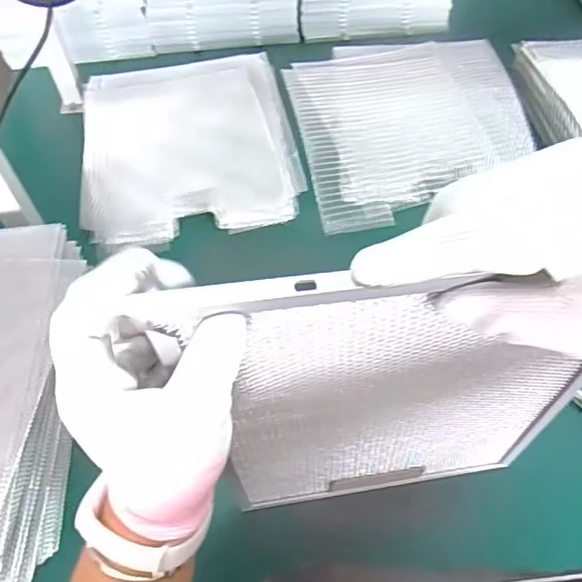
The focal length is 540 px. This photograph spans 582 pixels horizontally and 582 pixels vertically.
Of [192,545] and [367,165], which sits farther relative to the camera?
[367,165]

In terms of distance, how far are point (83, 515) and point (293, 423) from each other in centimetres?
13.8

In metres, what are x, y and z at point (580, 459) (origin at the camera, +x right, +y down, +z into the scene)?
(0.294, 0.172, 0.550)

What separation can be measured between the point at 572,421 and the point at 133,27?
0.866 meters

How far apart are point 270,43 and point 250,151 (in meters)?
0.320

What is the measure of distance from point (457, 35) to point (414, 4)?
0.097 m

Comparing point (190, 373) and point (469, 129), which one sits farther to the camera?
point (469, 129)

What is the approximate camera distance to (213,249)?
71.5 cm

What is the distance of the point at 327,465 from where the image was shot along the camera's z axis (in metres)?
0.457

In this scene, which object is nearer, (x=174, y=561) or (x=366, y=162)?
(x=174, y=561)

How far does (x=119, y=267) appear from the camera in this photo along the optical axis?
0.219m

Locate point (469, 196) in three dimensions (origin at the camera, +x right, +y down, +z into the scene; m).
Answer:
(0.074, -0.039, 0.224)

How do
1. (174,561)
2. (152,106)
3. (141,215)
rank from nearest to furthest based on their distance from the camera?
(174,561) → (141,215) → (152,106)

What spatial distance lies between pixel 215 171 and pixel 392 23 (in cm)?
46.2

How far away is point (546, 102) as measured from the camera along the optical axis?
760 mm

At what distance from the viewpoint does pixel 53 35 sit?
0.809m

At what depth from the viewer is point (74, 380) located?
0.761 ft

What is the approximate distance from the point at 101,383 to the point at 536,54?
79.3cm

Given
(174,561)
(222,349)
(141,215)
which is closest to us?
(222,349)

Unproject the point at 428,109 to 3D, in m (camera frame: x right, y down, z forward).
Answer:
(0.193, -0.255, 0.763)

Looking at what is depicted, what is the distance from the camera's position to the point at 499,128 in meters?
0.737

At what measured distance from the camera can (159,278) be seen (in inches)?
9.25

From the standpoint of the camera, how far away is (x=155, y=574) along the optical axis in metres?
0.276
